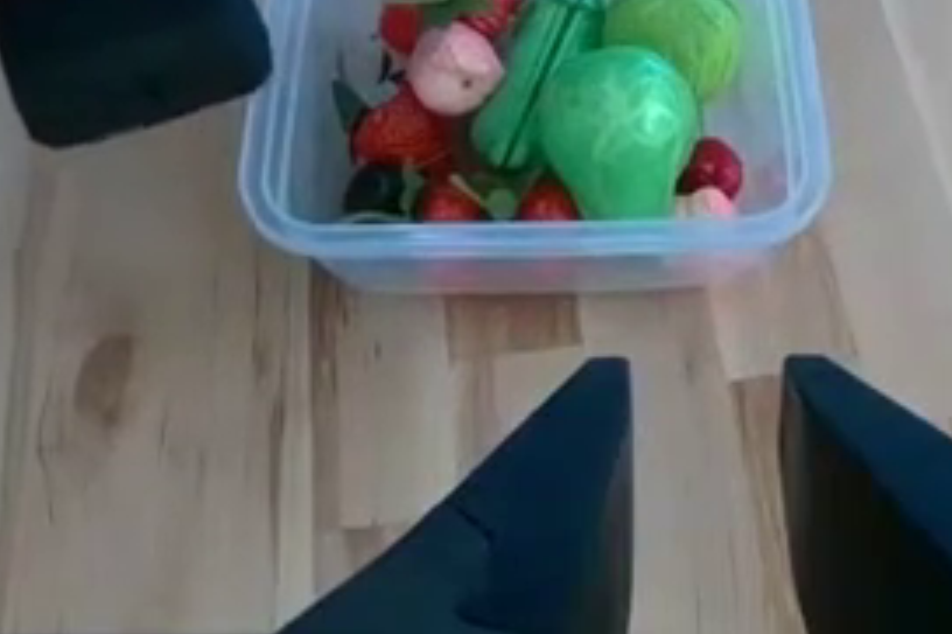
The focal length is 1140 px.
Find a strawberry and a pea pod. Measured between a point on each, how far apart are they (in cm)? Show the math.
Strawberry: at (400, 138), depth ≈ 37.8 cm
Pea pod: at (558, 29), depth ≈ 39.0 cm
Difference in the image plane ≈ 6.4 cm
Depth difference = 39.0 - 37.8 = 1.2 cm
Total distance = √(difference in the image plane² + depth difference²) = √(6.4² + 1.2²) = 6.5 cm
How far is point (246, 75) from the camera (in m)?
0.286
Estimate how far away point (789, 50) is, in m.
0.357
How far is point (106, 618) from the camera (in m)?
0.325
